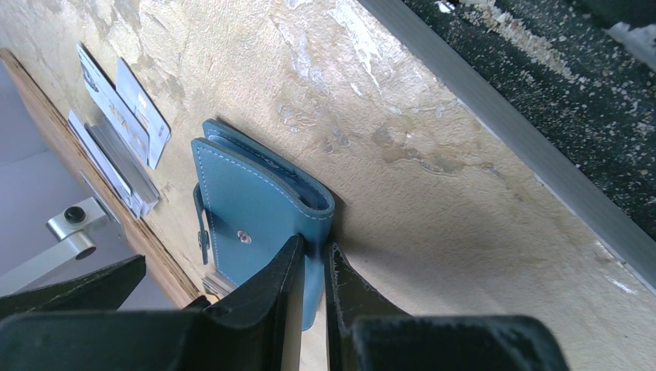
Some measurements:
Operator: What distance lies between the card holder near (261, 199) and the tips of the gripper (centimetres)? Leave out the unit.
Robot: 3.1
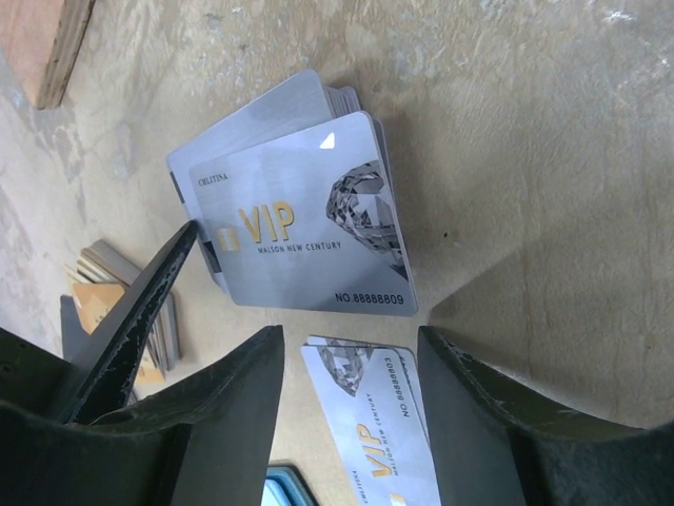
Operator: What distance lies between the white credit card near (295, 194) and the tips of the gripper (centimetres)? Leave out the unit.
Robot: 5.0
